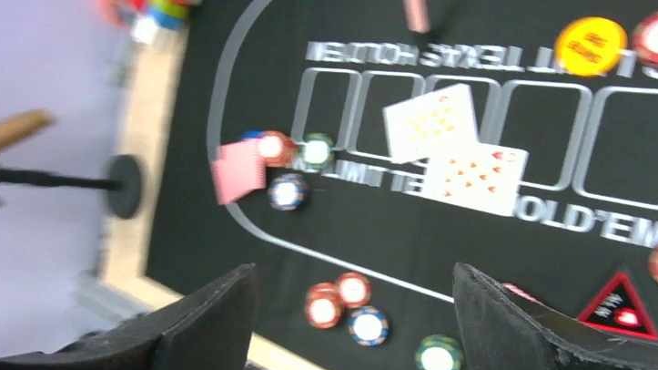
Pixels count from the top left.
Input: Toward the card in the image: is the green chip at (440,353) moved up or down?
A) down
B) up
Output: B
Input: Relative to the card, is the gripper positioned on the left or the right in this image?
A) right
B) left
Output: B
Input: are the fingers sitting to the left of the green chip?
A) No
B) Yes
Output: B
